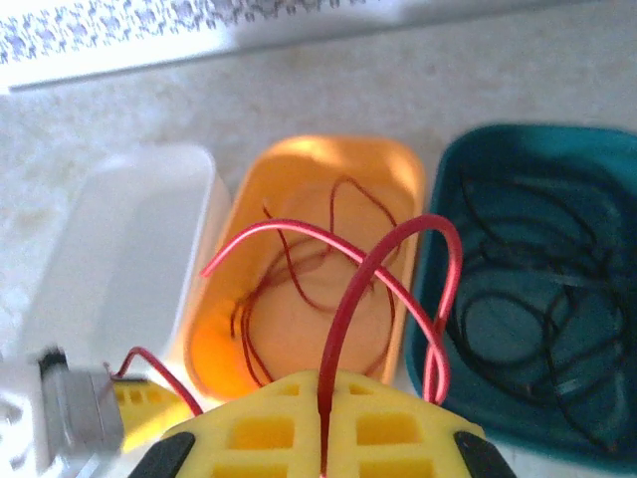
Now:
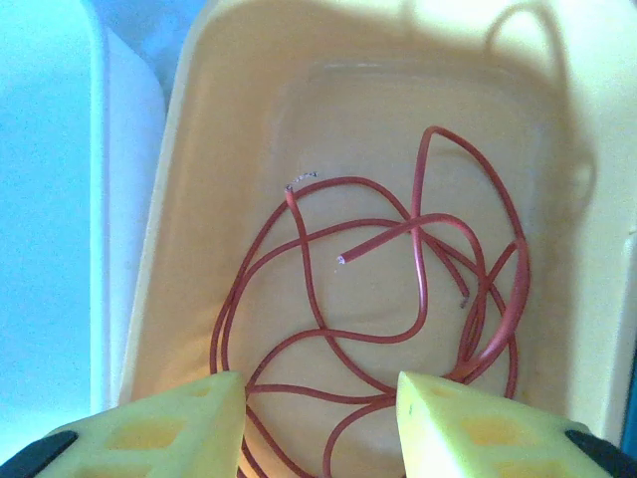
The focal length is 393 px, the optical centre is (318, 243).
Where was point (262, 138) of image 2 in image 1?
[277, 217]
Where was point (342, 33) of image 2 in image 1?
[317, 171]
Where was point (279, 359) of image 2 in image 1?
[274, 326]
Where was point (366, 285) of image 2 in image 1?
[324, 285]
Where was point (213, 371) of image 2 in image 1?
[238, 326]
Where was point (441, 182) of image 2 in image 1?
[363, 236]
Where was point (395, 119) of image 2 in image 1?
[342, 209]
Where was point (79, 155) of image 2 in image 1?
[180, 228]
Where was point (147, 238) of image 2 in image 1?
[222, 240]
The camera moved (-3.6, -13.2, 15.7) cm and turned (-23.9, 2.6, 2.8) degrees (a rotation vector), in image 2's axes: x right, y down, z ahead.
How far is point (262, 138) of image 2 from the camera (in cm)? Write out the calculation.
Same point in image 1: (277, 217)
Lens distortion: small
Corrected for the turn = (277, 217) rotated by (23.9, -2.6, -2.8) degrees = (246, 39)
Parallax in y = 39 - 138 = -99 px
Pixels from centre = 39 - 243 = -204 px
Depth = (focal length * move down - pixels from centre * move ahead) / parallax = (393 * (-13.2) - (-204) * 15.7) / (-99) = (-5187.6 - (-3202.8)) / (-99) = -1984.8 / (-99) = 20.0 cm
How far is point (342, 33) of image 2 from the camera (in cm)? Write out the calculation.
Same point in image 1: (317, 171)
Lens distortion: small
Corrected for the turn = (317, 171) rotated by (23.9, -2.6, -2.8) degrees = (288, -24)
Parallax in y = -24 - 33 = -57 px
Pixels from centre = -24 - 243 = -267 px
Depth = (focal length * move down - pixels from centre * move ahead) / parallax = (393 * (-13.2) - (-267) * 15.7) / (-57) = (-5187.6 - (-4191.9)) / (-57) = -995.7 / (-57) = 17.5 cm
